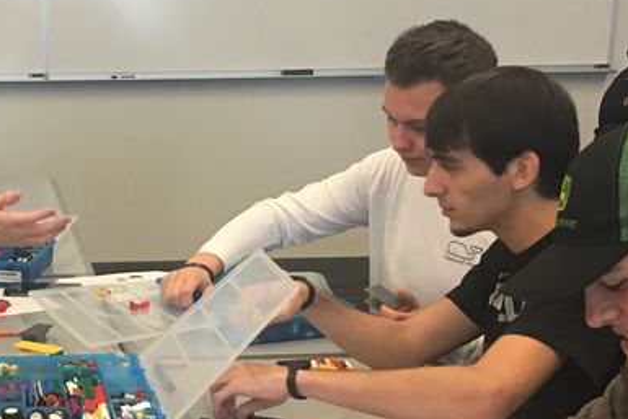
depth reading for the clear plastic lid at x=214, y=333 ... 2.26 m.
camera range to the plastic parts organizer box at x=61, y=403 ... 2.10 m.
